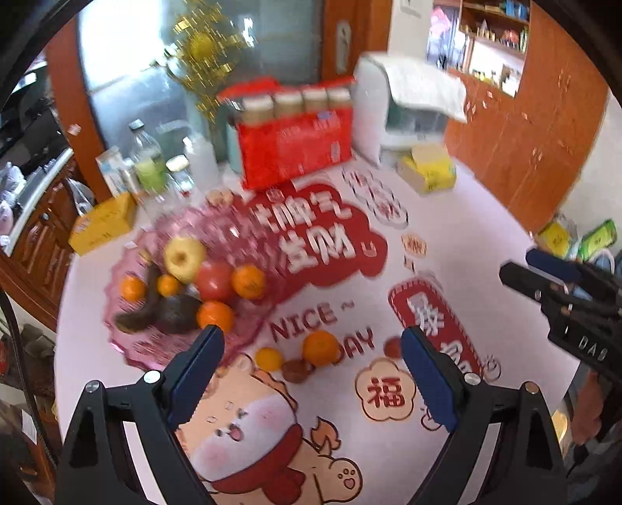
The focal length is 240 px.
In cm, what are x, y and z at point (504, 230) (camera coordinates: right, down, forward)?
(50.4, -8.5, 46.2)

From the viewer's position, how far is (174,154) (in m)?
0.51

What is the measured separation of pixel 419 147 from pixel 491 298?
0.38 metres

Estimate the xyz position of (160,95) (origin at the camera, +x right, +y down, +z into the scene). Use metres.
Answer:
(-0.359, -0.405, 0.384)

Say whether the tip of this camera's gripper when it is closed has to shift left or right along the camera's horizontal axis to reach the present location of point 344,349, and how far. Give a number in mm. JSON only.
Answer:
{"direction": "right", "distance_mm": 47}

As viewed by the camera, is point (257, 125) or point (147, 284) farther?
point (257, 125)

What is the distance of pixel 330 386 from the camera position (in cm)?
27.2

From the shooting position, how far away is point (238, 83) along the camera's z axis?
440 mm

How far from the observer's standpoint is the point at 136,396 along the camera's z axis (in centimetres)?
5.7

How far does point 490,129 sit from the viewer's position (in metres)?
1.26

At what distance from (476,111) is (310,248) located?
2046 millimetres

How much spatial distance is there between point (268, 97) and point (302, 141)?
120 mm

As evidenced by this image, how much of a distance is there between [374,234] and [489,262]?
0.866ft

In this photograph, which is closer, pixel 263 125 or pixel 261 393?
pixel 261 393

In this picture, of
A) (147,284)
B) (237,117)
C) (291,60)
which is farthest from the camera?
(291,60)

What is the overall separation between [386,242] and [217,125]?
1.635ft

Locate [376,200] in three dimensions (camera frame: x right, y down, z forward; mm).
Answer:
(143, -136, 489)

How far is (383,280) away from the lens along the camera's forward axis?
36.8cm

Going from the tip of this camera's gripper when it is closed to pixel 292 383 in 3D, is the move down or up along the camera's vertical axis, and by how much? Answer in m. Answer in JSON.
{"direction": "down", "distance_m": 0.116}

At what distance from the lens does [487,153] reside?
1388 millimetres

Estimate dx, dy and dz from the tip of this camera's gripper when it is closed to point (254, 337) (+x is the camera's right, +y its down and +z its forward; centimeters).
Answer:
(-5.8, 4.3, 10.8)

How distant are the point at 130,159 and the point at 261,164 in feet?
1.10

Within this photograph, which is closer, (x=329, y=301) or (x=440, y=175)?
(x=329, y=301)

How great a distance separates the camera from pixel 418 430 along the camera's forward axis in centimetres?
23.0

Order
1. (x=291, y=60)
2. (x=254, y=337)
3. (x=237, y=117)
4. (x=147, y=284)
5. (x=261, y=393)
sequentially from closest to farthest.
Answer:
1. (x=254, y=337)
2. (x=261, y=393)
3. (x=147, y=284)
4. (x=237, y=117)
5. (x=291, y=60)

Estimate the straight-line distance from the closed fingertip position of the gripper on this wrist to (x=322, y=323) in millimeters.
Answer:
200

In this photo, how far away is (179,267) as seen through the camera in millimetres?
308
